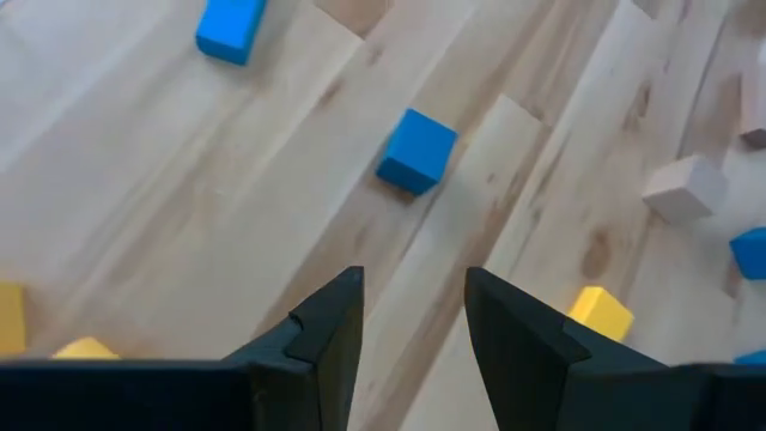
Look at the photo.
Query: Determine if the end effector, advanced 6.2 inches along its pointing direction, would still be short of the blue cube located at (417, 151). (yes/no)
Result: no
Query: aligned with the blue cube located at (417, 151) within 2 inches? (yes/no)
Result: yes
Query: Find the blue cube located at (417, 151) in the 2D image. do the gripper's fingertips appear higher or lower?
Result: lower
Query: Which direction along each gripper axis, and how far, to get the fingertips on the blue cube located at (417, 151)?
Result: right by 0.2 inches; up by 0.8 inches; forward by 4.0 inches
